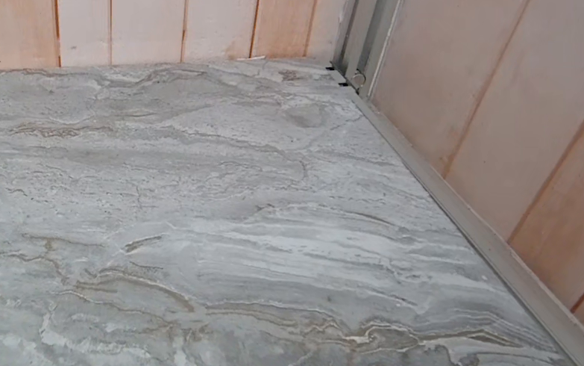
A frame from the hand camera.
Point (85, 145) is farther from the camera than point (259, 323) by 7.8 centimeters.
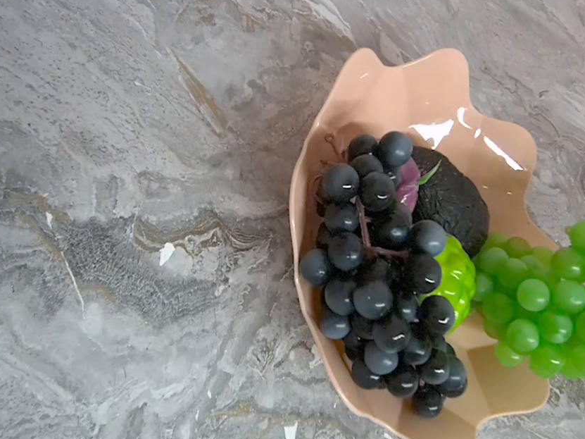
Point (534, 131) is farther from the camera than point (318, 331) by 26.2 centimeters.
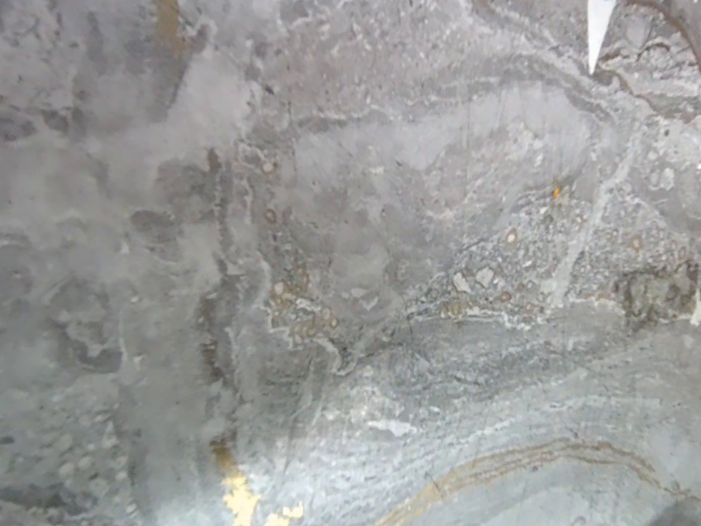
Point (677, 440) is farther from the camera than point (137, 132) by 6.5 centimeters.
